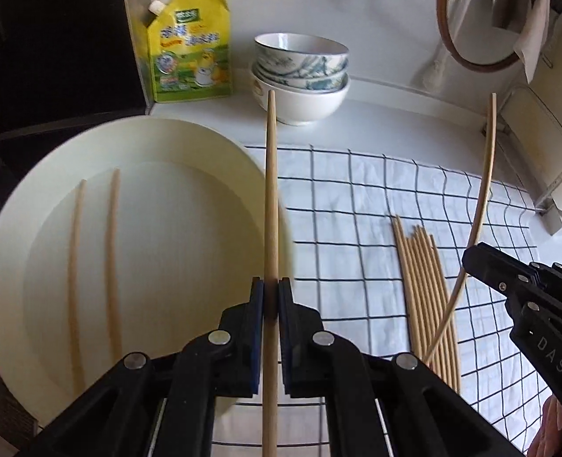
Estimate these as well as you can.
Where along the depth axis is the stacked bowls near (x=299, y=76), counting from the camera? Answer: 26.9 centimeters
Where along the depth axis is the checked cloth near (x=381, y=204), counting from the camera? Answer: 30.7 centimeters
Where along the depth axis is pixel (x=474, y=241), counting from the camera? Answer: 14.6 centimeters
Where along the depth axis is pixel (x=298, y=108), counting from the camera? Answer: 30.9 centimeters
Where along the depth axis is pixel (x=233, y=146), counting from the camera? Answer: 22.3 centimeters
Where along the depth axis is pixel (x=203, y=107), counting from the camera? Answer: 37.3 centimeters
